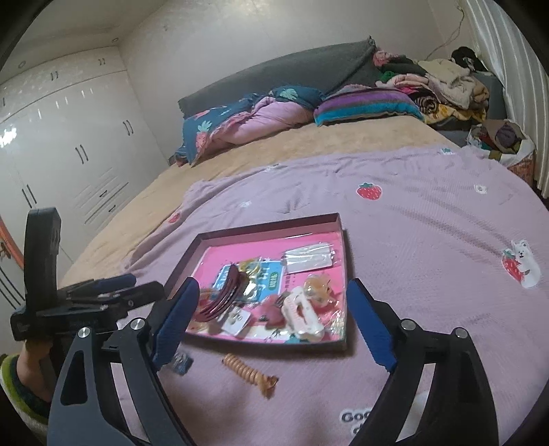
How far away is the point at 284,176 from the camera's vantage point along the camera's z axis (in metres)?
0.621

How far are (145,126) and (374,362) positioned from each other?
3.246 m

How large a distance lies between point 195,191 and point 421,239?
2.389 ft

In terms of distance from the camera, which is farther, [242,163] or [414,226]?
[242,163]

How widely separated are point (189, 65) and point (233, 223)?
2464 millimetres

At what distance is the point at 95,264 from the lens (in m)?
0.656

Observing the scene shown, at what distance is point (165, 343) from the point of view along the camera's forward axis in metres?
0.068

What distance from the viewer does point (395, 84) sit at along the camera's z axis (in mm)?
1058

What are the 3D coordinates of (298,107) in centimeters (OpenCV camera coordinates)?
(15.8, -72.8, 115.6)

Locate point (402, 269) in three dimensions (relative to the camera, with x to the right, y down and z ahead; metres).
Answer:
(0.183, 0.063, 0.253)

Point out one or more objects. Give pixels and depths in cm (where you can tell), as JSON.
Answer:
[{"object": "striped pillow", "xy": [367, 105], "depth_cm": 91.7}, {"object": "white wardrobe", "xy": [69, 144]}, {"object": "lilac strawberry blanket", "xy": [429, 223], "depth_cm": 29.1}]

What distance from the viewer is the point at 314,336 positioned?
207 millimetres

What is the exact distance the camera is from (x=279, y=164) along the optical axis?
70.3 cm

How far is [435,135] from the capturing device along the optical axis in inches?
23.16

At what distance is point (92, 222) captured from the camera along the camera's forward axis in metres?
1.617

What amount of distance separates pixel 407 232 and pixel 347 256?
11.4 centimetres
